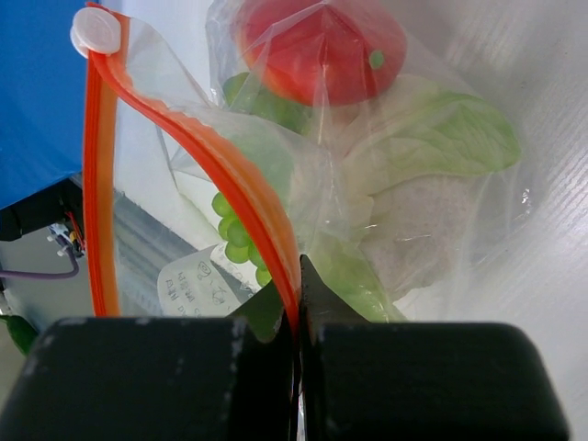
Question: Is it point (75, 288) or point (81, 208) that's closer to the camera?
Answer: point (81, 208)

Question: how far between point (75, 288) and point (516, 118)
Answer: 64.2 centimetres

Question: Could you tell me how far apart point (59, 213) and point (520, 259) really are?
Answer: 50.6 centimetres

Question: From where this photo was taken, how far away is point (510, 256)?
Answer: 21.6 centimetres

Question: Compare the depth of point (59, 213) and point (516, 118); which is closer to the camera?
Answer: point (516, 118)

Question: how far away is point (359, 242) from the camera in this shot
Answer: 19.0 centimetres

Question: Depth to point (520, 259), please.
Answer: 21.4 centimetres

